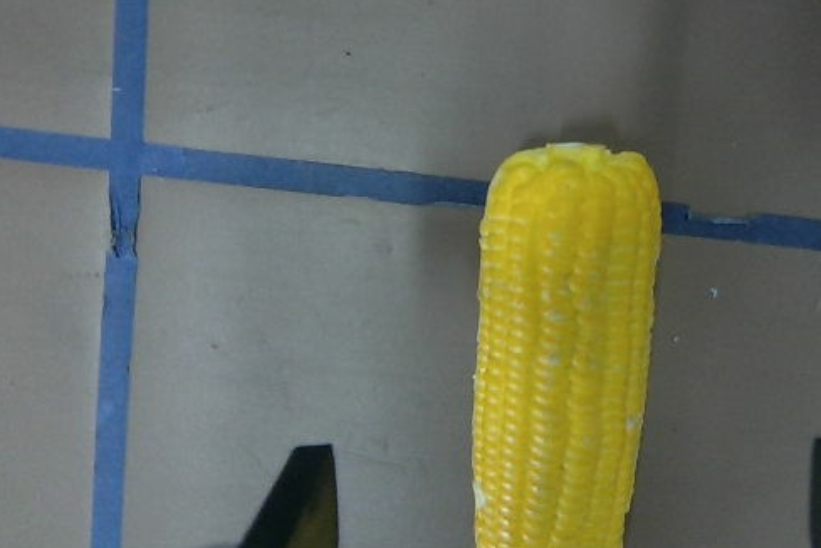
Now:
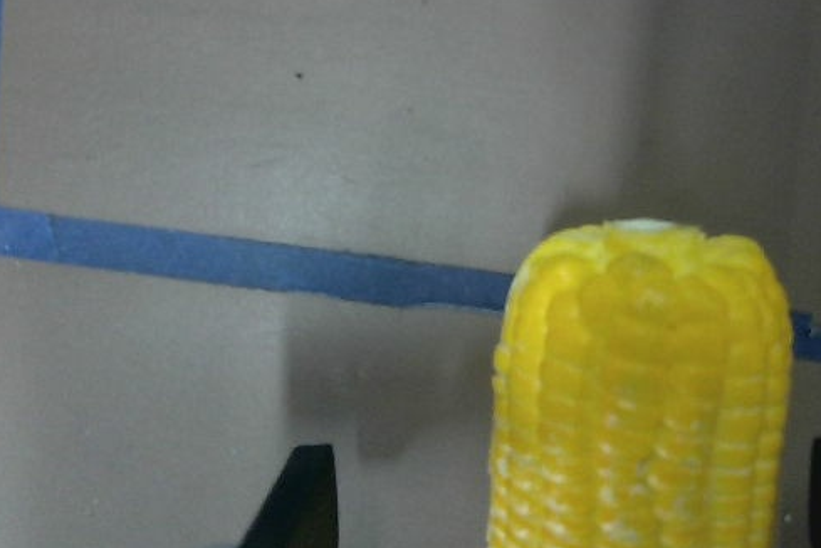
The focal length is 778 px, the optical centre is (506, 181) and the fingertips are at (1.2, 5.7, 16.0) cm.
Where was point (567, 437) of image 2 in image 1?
[523, 265]
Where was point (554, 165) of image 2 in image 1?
[520, 111]
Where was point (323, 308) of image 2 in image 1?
[367, 206]
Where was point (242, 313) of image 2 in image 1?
[313, 210]
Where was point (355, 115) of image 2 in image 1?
[385, 79]
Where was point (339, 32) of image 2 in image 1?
[374, 24]
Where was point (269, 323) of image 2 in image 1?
[331, 217]
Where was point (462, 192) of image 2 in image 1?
[458, 129]
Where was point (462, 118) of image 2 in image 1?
[457, 80]
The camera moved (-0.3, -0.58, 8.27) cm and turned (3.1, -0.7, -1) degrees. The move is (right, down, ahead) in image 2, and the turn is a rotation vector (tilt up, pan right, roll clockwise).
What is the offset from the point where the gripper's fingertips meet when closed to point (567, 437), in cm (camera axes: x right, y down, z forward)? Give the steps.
Same point in image 1: (523, 265)
Lens distortion: small
Without the rotation = (523, 265) rotated by (-3.1, 0.7, 1) degrees = (531, 308)
Disparity in y = 308 - 437 = -129 px
Pixels from centre = 308 - 181 = 127 px
Depth = (focal length · move down - pixels from centre · move ahead) / disparity = (778 · (-0.58) - 127 · 8.27) / (-129) = (-451.24 - 1050.29) / (-129) = -1501.53 / (-129) = 11.6 cm
Right of the camera = (x - centre x) · depth / focal length = (567 - 506) · 11.6 / 778 = 0.9 cm
Down from the camera = (y - centre y) · depth / focal length = (437 - 181) · 11.6 / 778 = 3.8 cm
Offset = (right, down, depth) - fingertips = (0.9, 3.8, 11.6) - (1.2, 5.7, 16.0) = (-0.3, -1.9, -4.4) cm
Between the fingers? no
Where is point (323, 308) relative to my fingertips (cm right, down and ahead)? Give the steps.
Same point in image 1: (367, 206)
Lens distortion: small
Without the rotation = (367, 206) rotated by (-3.1, 0.7, 1) degrees = (376, 246)
Disparity in y = 246 - 308 = -62 px
Pixels from centre = 246 - 181 = 65 px
Depth = (focal length · move down - pixels from centre · move ahead) / disparity = (778 · (-0.58) - 65 · 8.27) / (-62) = (-451.24 - 537.55) / (-62) = -988.79 / (-62) = 15.9 cm
Right of the camera = (x - centre x) · depth / focal length = (323 - 506) · 15.9 / 778 = -3.7 cm
Down from the camera = (y - centre y) · depth / focal length = (308 - 181) · 15.9 / 778 = 2.6 cm
Offset = (right, down, depth) - fingertips = (-3.7, 2.6, 15.9) - (1.2, 5.7, 16.0) = (-4.9, -3.1, -0.1) cm
Between the fingers? no
